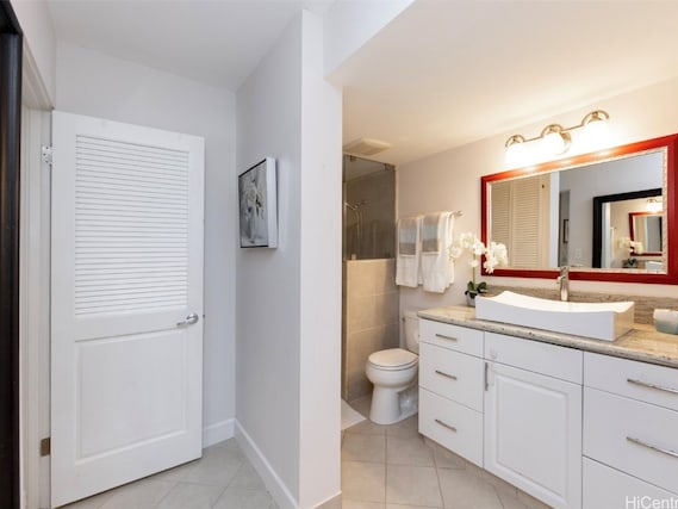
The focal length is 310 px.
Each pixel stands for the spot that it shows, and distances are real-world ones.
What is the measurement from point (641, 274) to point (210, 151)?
8.47ft

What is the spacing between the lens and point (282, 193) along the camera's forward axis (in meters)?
1.55

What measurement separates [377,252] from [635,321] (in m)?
1.87

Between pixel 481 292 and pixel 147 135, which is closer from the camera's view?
pixel 147 135

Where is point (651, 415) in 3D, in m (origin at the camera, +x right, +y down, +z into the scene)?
(1.17, 0.60, 1.16)

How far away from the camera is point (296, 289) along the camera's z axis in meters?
1.43

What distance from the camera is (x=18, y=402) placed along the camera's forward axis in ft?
3.79

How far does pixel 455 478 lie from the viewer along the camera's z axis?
1738mm

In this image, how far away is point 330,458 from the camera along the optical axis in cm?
151

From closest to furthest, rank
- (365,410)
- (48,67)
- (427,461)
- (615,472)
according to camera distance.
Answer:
(615,472) < (48,67) < (427,461) < (365,410)

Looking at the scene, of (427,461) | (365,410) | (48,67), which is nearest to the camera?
(48,67)

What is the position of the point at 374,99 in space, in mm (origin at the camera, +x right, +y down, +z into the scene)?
(198, -855, 1729)

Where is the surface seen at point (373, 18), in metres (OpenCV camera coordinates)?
(0.13, -0.89, 1.18)

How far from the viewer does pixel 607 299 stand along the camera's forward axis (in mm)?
1730

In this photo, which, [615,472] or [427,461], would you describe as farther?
[427,461]

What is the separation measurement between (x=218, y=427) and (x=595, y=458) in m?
2.04

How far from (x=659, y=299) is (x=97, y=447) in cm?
297

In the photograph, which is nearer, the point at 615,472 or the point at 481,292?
the point at 615,472

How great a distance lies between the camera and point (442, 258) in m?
2.46

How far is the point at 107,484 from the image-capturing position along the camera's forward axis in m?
1.65

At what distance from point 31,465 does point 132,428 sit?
1.34ft

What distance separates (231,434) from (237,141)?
197cm

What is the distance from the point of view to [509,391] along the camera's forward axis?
5.14ft
